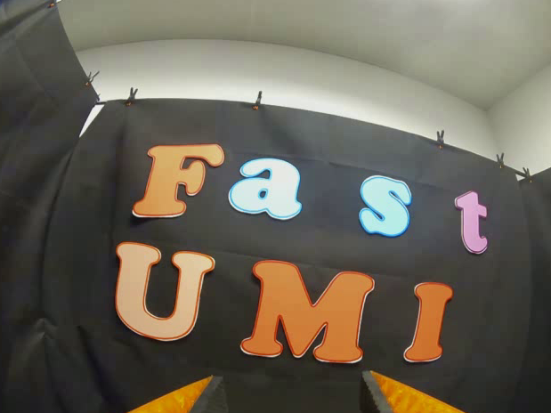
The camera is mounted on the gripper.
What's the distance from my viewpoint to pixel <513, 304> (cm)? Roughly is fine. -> 69 cm.
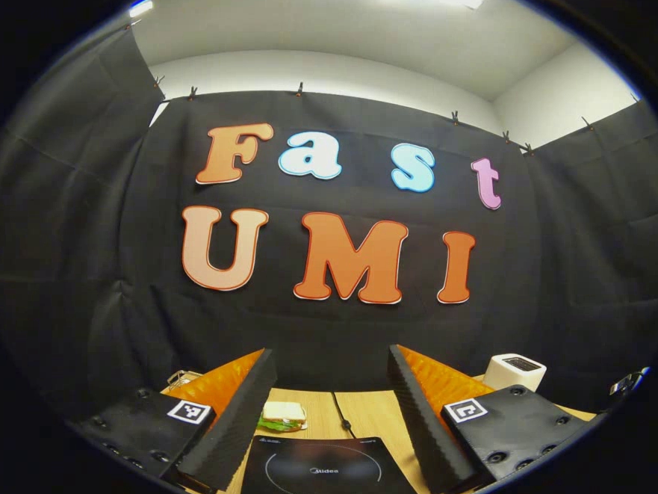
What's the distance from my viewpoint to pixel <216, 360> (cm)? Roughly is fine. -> 67 cm.
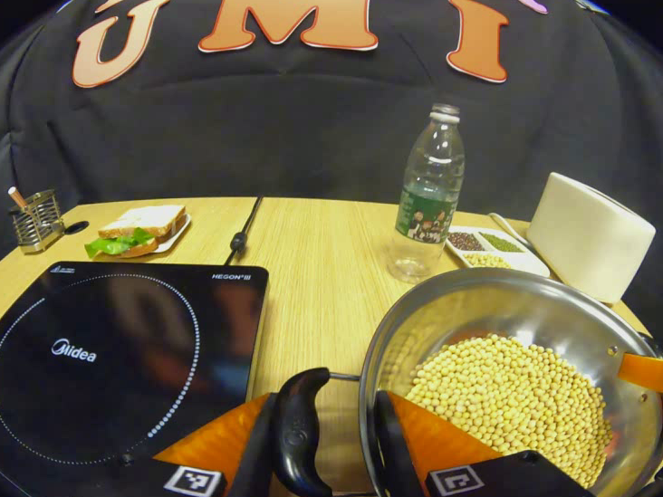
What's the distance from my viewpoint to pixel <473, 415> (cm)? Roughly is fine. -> 16 cm.
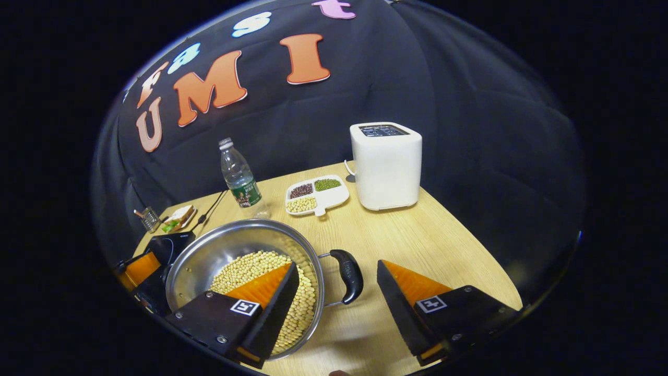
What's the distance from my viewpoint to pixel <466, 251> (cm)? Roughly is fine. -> 18 cm.
